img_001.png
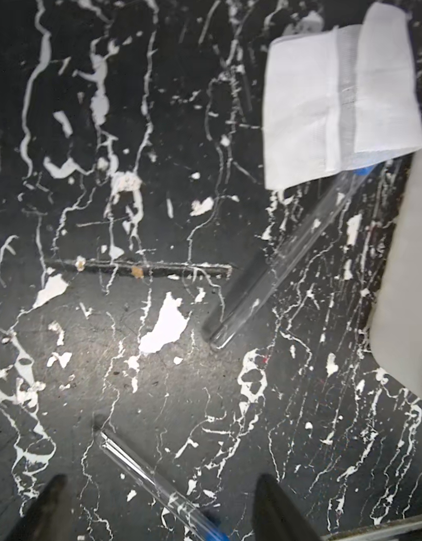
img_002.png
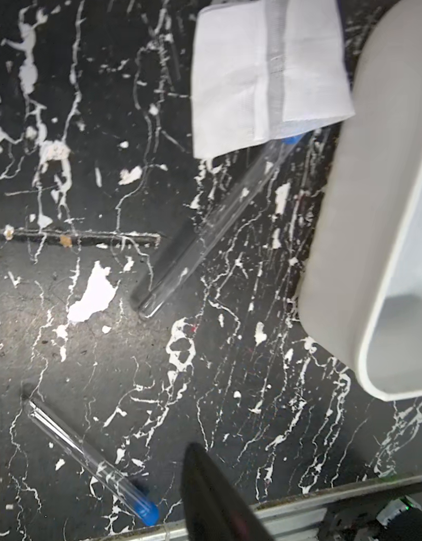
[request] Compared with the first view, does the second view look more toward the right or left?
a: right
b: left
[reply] a: right
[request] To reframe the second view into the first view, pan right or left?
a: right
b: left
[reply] b: left
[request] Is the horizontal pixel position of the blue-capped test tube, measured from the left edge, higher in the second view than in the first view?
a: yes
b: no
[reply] b: no
